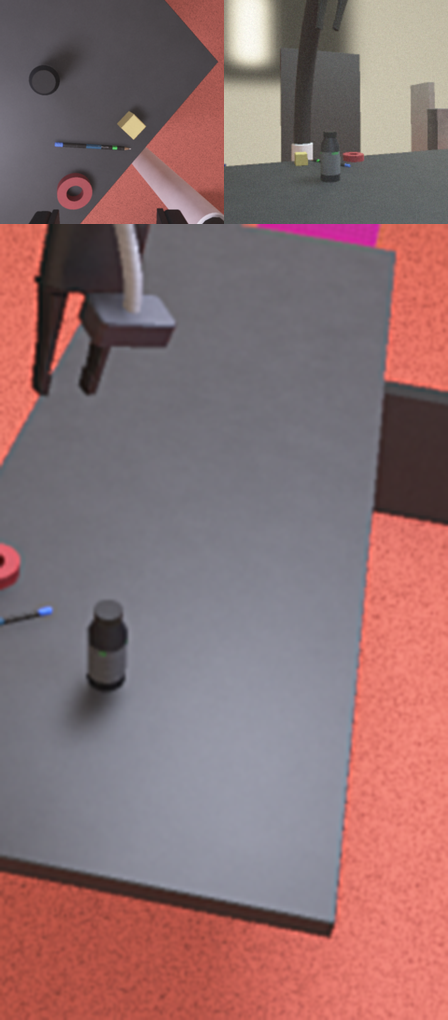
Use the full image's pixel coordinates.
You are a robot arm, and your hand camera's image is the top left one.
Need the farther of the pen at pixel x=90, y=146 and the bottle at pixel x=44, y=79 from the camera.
pen
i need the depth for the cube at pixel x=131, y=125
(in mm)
438
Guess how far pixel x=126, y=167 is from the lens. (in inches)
19.3
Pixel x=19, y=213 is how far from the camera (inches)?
17.9
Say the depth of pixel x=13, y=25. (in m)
0.392
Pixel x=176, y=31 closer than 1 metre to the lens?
yes
